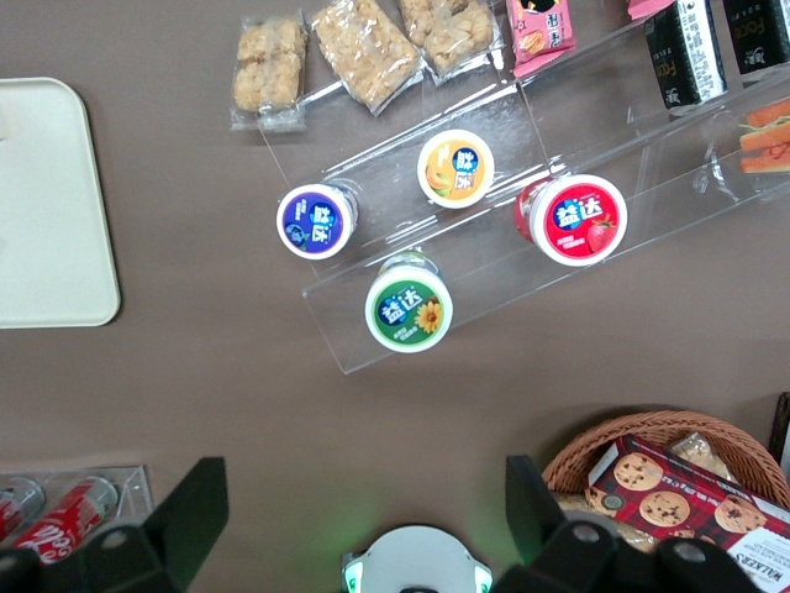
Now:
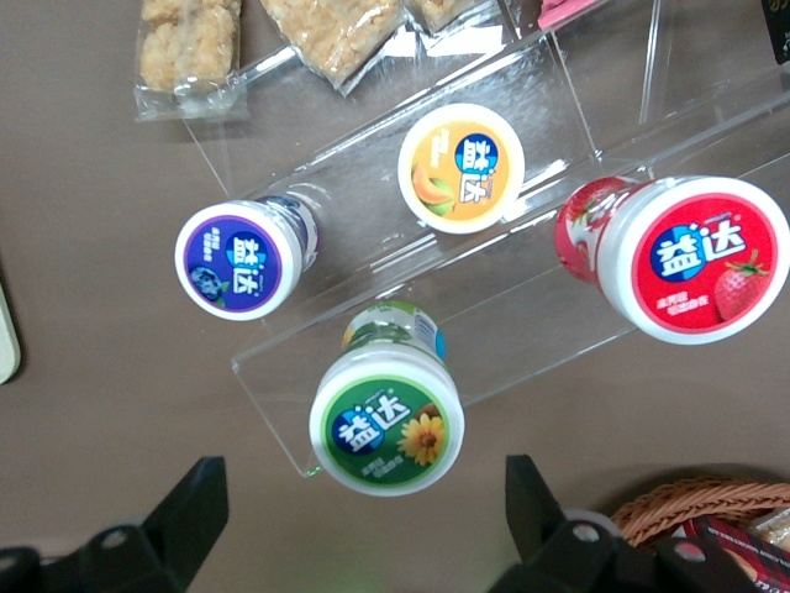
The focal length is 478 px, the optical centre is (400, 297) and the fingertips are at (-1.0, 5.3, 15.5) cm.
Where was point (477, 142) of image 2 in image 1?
[465, 153]
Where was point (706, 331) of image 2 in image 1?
[584, 258]
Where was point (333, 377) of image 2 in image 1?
[379, 280]
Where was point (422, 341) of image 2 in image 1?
[429, 270]
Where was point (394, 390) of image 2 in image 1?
[414, 287]
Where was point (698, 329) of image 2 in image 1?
[579, 256]
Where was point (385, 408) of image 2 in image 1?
[409, 297]
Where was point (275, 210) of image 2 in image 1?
[338, 191]
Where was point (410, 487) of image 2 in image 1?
[420, 346]
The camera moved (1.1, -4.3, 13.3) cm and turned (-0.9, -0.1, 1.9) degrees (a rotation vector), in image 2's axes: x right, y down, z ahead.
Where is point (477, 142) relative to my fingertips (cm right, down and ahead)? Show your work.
Same point in image 1: (465, 153)
Lens distortion: small, but the shift is too small to rely on once the turn is undone
Estimated depth ≈ 20.0 cm
Right of the camera = (x - centre x) · depth / focal length = (477 - 400) · 20.0 / 478 = 3.2 cm
Down from the camera = (y - centre y) · depth / focal length = (142 - 297) · 20.0 / 478 = -6.5 cm
Offset = (right, down, depth) - fingertips = (3.2, -6.5, 20.0) - (-1.0, 5.3, 15.5) = (4.2, -11.8, 4.5) cm
Is that point where the fingertips would close? no
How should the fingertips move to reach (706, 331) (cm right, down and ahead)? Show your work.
Same point in image 1: (584, 258)
Lens distortion: small
Corrected for the turn = (584, 258) rotated by (0.9, 0.1, -1.9) degrees = (584, 244)
Shift in x = 584 - 706 = -122 px
Pixels from centre = 584 - 400 = 184 px
Depth = (focal length · move right - pixels from centre · move ahead) / shift = (478 · 1.1 - 184 · 13.3) / (-122) = (525.8 - 2447.2) / (-122) = -1921.4 / (-122) = 15.7 cm
Right of the camera ≈ 10.2 cm
Down from the camera ≈ 1.1 cm
Offset = (right, down, depth) - fingertips = (10.2, 1.1, 15.7) - (-1.0, 5.3, 15.5) = (11.2, -4.2, 0.2) cm
Is that point where the fingertips would close? no
